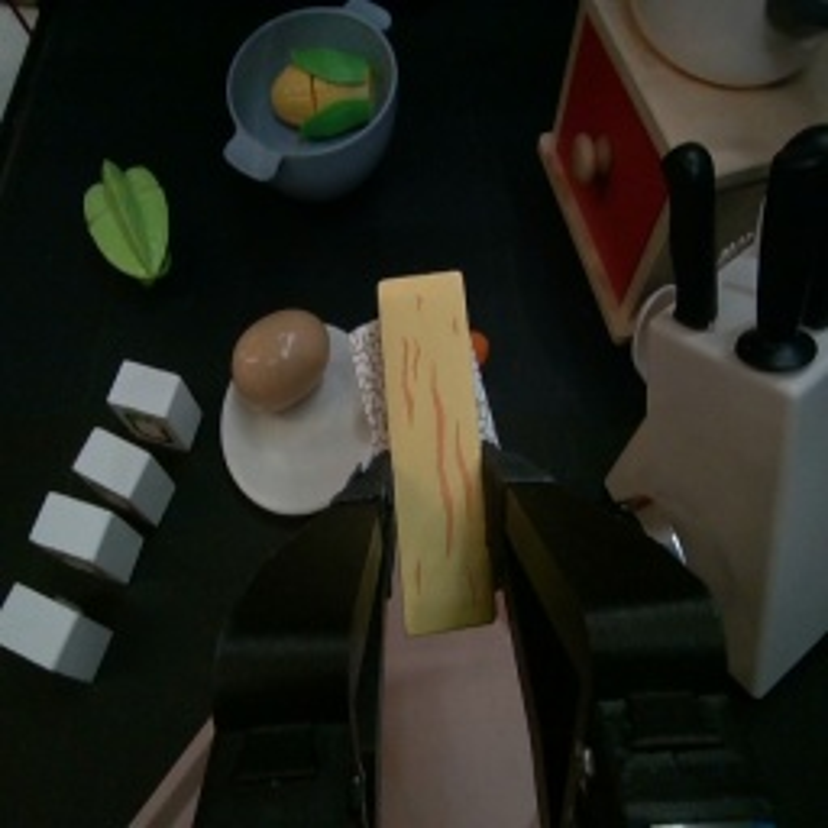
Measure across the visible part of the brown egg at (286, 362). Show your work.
Physical size ≈ 5.2 cm
Endpoints: (231, 362), (325, 362)
Size in pixels = 325 - 231 = 94 px
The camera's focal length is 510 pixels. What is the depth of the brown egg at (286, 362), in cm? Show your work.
Distance = focal length · physical size / size in pixels = 510 · 5.2 / 94 = 28.2 cm
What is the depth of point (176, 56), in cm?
45.2
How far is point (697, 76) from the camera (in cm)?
27.3
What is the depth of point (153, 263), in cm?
32.5
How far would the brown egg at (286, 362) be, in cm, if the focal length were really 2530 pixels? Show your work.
Distance = focal length · physical size / size in pixels = 2530 · 5.2 / 94 = 140.0 cm
